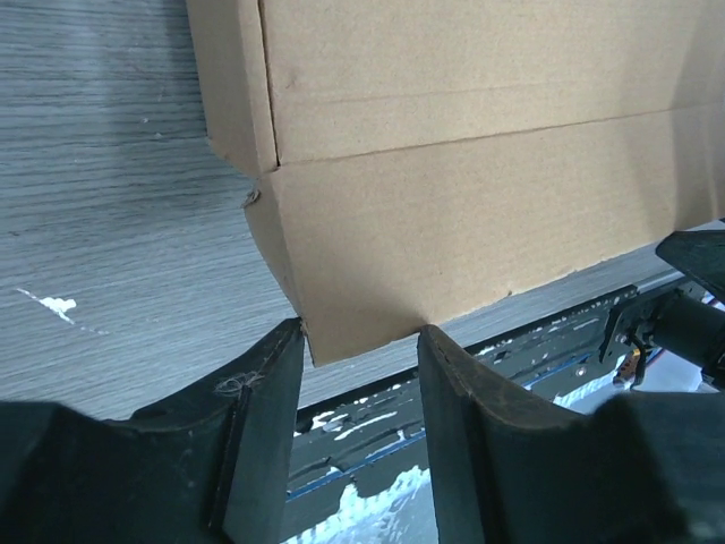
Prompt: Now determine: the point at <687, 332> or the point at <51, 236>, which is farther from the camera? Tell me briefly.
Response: The point at <687, 332> is more distant.

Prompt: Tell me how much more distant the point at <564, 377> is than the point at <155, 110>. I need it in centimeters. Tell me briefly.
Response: It's 28.3 centimeters deeper.

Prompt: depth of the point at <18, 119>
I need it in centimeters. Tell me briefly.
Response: I'd estimate 14.0 centimeters.

